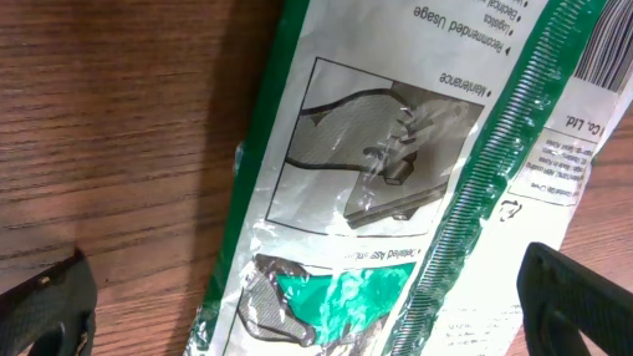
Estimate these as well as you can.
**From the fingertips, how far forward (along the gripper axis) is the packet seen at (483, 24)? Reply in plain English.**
Only counting the approach direction, the packet seen at (483, 24) is forward of the fingertip plane by 0.025 m.

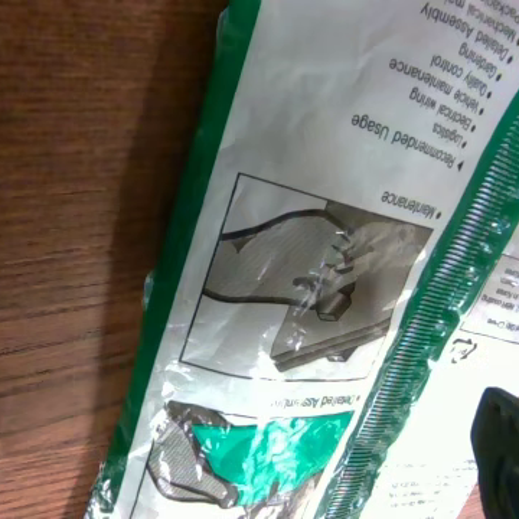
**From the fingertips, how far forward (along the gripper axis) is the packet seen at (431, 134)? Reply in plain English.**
Only counting the approach direction, the packet seen at (431, 134) is forward of the fingertip plane by 0.025 m.

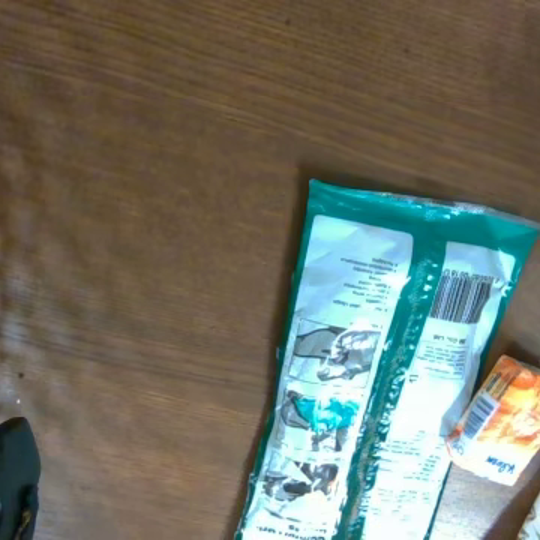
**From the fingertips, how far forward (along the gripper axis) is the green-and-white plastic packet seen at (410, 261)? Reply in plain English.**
Only counting the approach direction, the green-and-white plastic packet seen at (410, 261) is forward of the fingertip plane by 0.185 m.

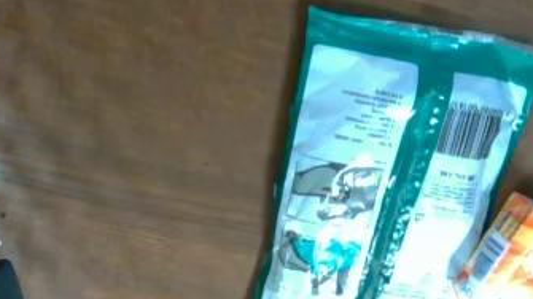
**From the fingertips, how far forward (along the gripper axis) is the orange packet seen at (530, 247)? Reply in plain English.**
Only counting the approach direction, the orange packet seen at (530, 247) is forward of the fingertip plane by 0.161 m.

